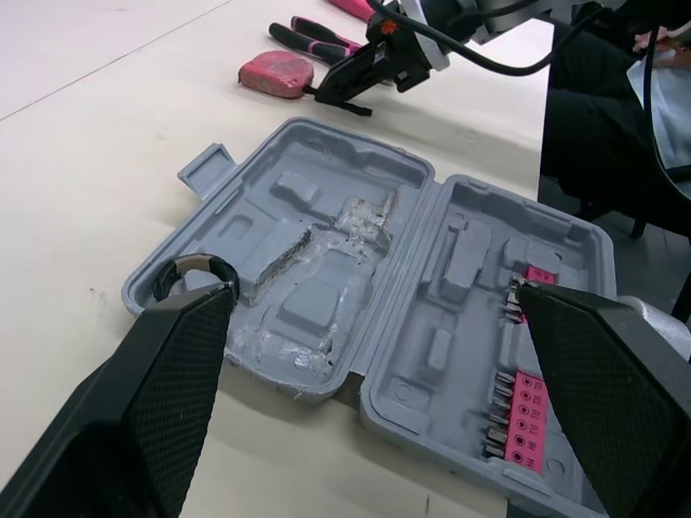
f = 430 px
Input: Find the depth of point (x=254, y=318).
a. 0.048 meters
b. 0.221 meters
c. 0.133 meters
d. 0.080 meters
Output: b
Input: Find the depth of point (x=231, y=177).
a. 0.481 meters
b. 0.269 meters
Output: b
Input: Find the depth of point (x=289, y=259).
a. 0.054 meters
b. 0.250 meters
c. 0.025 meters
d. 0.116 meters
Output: b
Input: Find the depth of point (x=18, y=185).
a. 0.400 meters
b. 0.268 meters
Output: b
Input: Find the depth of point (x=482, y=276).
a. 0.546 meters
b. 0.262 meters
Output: b
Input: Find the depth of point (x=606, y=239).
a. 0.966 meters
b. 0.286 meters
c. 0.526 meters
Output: b
